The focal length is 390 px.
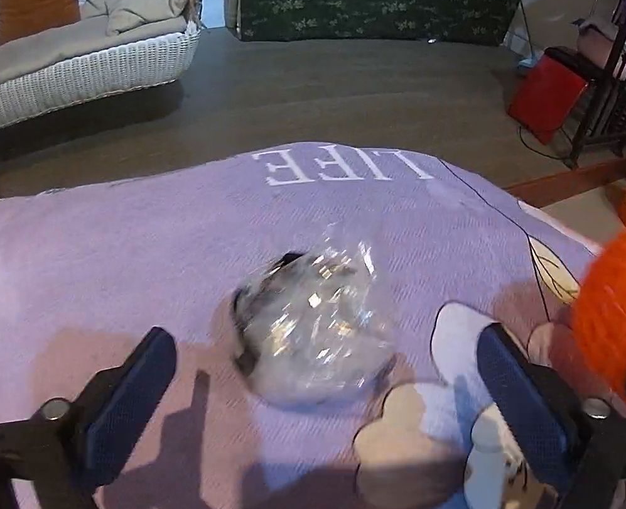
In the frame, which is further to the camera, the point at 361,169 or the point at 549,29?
the point at 549,29

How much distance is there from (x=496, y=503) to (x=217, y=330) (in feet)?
0.460

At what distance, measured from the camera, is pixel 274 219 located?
0.192m

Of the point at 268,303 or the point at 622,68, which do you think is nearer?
the point at 268,303

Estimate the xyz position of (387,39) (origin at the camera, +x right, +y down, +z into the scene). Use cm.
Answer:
(41.8, -121.1, 191.1)

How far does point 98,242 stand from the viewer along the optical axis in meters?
0.172

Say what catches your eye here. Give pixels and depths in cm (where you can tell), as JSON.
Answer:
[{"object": "red box", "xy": [547, 94], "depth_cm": 122.4}, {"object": "crumpled clear plastic wad", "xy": [308, 315]}, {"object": "white wicker swing sofa", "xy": [54, 69], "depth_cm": 76.8}, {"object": "purple flowered cloth", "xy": [76, 278], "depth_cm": 16.0}]

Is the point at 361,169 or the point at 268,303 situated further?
the point at 361,169

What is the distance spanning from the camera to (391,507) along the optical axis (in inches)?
4.90

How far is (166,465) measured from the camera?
123 mm

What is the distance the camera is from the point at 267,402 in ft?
0.474

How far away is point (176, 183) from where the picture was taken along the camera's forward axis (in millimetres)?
199

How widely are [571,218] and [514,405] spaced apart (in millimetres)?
1466

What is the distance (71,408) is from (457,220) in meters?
0.197

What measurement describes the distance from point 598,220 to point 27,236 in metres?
1.664

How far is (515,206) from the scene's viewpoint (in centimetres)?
22.2

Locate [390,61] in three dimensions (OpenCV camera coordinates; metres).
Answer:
(0.371, -0.922, 1.658)

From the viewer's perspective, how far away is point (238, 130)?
1159 mm
